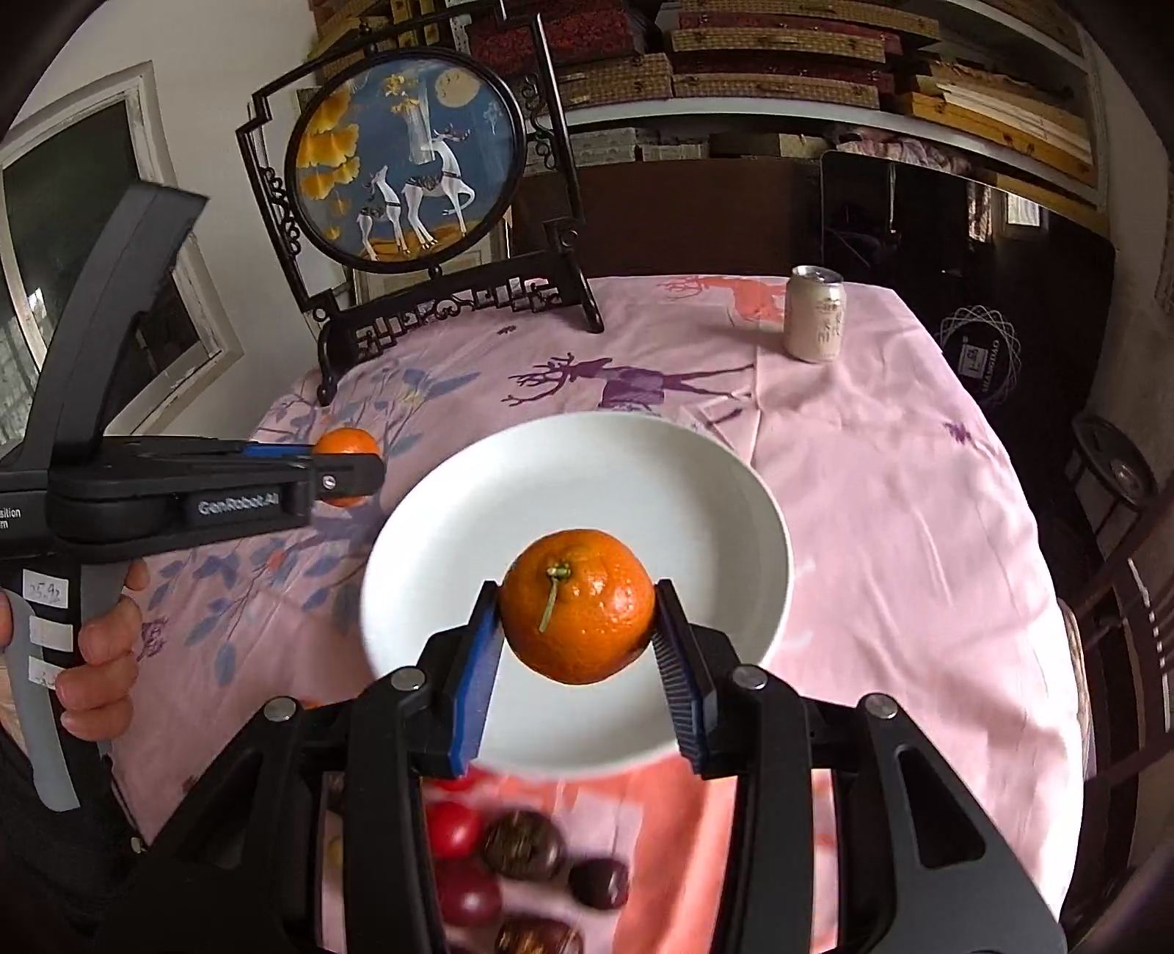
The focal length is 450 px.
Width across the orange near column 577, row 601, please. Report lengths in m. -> I'd say 0.039 m.
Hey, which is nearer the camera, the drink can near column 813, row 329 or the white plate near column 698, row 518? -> It looks like the white plate is nearer.
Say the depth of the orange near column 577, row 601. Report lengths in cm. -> Depth: 10.2 cm.
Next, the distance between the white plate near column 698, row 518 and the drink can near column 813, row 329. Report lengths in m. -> Around 0.249 m, point to point.
